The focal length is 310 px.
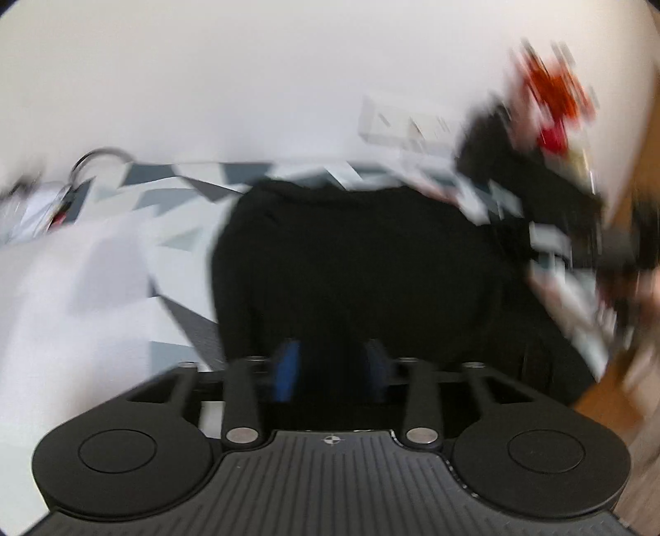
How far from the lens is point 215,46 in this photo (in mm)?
362

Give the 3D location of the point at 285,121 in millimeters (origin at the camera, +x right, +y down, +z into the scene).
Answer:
(-82, -265, 492)

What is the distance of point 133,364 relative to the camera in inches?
6.98

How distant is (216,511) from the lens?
34 millimetres

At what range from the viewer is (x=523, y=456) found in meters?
0.04

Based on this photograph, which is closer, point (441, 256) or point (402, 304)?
point (402, 304)

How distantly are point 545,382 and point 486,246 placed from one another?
22.7cm

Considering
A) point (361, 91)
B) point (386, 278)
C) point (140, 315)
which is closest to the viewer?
point (140, 315)

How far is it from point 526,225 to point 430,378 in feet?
1.54

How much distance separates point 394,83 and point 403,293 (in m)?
0.45

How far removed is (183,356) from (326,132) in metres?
0.47

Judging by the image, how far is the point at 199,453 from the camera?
1.82 inches

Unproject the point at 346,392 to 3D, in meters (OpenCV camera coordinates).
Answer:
(0.010, 0.079, 0.191)

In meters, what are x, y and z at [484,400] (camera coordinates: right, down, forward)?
(0.037, 0.031, 0.064)

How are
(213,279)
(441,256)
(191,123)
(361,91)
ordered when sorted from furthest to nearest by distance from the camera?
(361,91), (191,123), (441,256), (213,279)

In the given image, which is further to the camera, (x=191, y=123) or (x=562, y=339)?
(x=191, y=123)

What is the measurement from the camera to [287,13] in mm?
363

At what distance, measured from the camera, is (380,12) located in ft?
1.31

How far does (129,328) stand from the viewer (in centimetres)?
20.0

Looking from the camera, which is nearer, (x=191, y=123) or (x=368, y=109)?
(x=191, y=123)

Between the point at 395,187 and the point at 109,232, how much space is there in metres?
0.41

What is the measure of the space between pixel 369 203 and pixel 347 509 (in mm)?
411

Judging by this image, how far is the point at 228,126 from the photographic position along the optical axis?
18.09 inches
